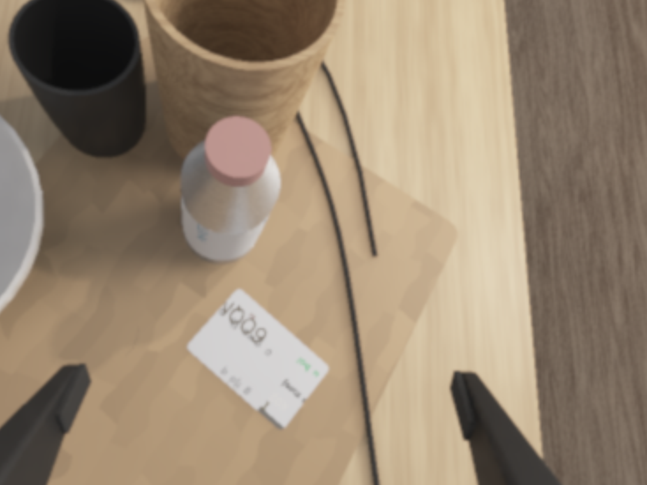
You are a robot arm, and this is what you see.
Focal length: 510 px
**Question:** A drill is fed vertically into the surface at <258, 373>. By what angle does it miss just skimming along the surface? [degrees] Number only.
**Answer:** 90

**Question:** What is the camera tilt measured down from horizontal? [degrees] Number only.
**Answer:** 70

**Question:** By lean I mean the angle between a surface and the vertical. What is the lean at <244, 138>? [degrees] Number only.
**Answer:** 90

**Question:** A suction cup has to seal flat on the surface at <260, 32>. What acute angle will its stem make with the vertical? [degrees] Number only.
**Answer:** 88

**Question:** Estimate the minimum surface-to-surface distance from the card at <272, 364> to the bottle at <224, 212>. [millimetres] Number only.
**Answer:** 20

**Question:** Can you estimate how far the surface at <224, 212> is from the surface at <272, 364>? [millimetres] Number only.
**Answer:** 139

